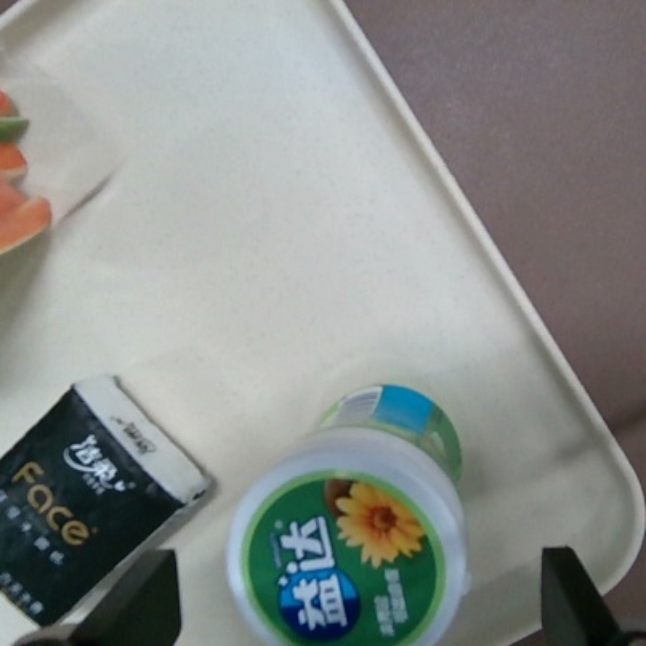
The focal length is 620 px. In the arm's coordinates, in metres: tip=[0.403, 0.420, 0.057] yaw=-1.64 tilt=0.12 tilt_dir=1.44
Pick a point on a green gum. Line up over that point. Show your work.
Green gum: at (351, 561)
Spot straight below the gripper: (365, 554)
Gap right in the image ≈ 0.001 m
Gap up in the image ≈ 0.007 m
Image right, in the arm's axes = (cos(yaw), sin(yaw)) = (cos(-1.64), sin(-1.64)) = (-0.069, -0.998)
Image up, in the arm's axes = (-sin(yaw), cos(yaw)) = (0.998, -0.069)
Move = gap right * image right + gap up * image up = 0.001 * (-0.069, -0.998) + 0.007 * (0.998, -0.069) = (0.007, -0.001) m
Target = tip + move = (0.403, 0.420) + (0.007, -0.001) = (0.410, 0.419) m
Distance to move = sqrt(0.007^2 + (-0.001)^2) = 0.007 m
Lined up before moving (within 0.02 m)? 0.007 < 0.02, so yes
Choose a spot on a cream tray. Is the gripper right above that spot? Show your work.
Cream tray: at (287, 246)
Spot straight below the gripper: (365, 554)
Gap right in the image ≈ -0.037 m
Gap up in the image ≈ 0.079 m
Image right, in the arm's axes = (cos(yaw), sin(yaw)) = (cos(-1.64), sin(-1.64)) = (-0.069, -0.998)
Image up, in the arm's axes = (-sin(yaw), cos(yaw)) = (0.998, -0.069)
Move = gap right * image right + gap up * image up = -0.037 * (-0.069, -0.998) + 0.079 * (0.998, -0.069) = (0.081, 0.031) m
Target = tip + move = (0.403, 0.420) + (0.081, 0.031) = (0.484, 0.451) m
Distance to move = sqrt(0.081^2 + 0.031^2) = 0.087 m
Lined up (within 0.02 m)? 0.087 >= 0.02, so no
